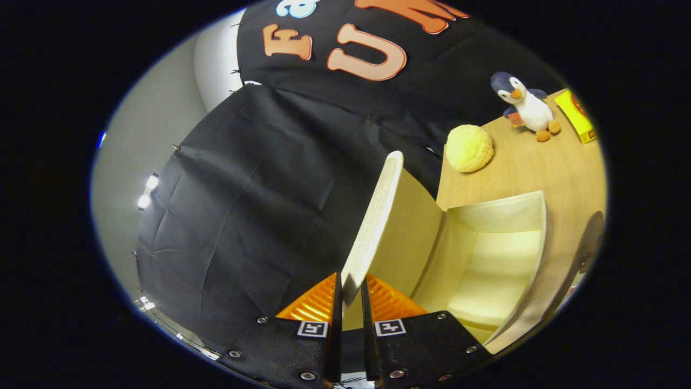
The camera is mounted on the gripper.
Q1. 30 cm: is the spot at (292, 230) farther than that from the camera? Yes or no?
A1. Yes.

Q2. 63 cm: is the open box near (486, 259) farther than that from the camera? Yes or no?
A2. No.

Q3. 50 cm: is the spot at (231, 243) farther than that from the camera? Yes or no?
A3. Yes.

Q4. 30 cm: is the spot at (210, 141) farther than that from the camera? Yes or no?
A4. Yes.

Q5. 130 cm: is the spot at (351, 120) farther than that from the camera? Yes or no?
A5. No.

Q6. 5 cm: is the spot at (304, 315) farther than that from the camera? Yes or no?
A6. Yes.

